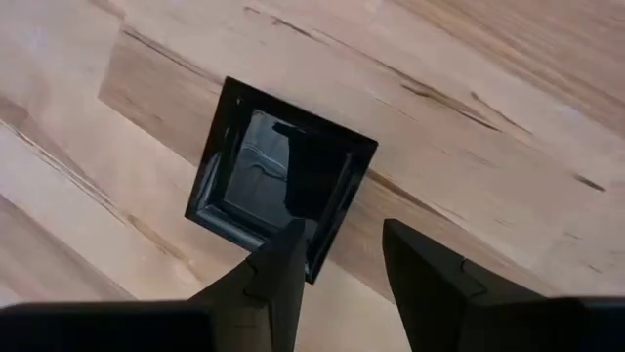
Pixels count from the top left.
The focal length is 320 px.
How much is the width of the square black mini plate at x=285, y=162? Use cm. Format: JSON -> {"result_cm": 6.8}
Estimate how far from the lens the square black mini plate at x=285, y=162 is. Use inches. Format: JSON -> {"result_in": 5.2}
